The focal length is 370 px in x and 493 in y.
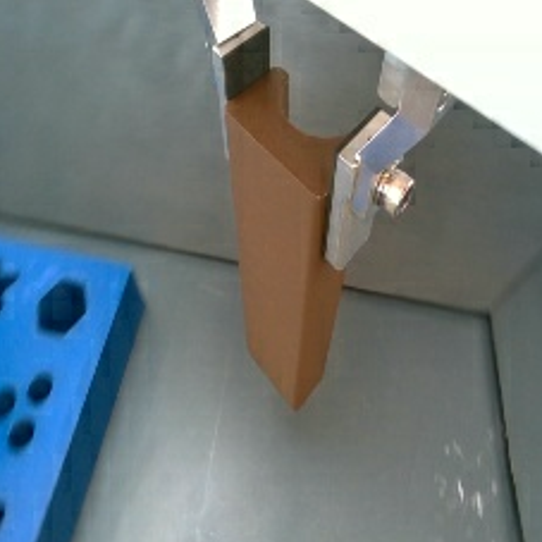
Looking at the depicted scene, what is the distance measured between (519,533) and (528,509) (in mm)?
19

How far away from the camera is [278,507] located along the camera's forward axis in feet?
0.99

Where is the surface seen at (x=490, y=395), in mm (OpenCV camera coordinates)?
(204, 86, 342)

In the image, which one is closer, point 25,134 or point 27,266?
point 27,266

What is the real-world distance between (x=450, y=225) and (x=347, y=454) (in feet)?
0.62

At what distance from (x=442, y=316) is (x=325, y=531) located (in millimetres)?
196

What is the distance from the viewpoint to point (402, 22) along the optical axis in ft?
0.26

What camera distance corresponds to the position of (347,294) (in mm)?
386

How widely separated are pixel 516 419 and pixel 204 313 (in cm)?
29.0

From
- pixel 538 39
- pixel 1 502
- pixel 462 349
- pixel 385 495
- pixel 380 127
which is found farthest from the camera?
pixel 462 349

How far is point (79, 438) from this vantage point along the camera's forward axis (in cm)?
28.5

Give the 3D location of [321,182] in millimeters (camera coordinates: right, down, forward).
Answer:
(16, -21, 116)

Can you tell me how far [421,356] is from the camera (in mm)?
358

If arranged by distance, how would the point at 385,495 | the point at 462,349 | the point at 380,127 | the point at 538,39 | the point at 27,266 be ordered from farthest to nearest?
the point at 462,349 → the point at 27,266 → the point at 385,495 → the point at 380,127 → the point at 538,39

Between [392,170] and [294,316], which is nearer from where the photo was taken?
[392,170]

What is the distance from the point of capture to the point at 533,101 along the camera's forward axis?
0.219 feet

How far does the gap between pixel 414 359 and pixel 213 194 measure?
0.23 meters

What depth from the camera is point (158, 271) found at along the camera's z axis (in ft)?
1.30

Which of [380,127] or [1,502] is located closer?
[380,127]

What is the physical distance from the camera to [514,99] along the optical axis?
0.226ft

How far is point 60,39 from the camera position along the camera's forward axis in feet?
1.22

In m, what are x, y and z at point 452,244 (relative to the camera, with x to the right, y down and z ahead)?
(0.177, -0.019, 0.360)

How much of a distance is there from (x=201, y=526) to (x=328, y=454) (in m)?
0.11
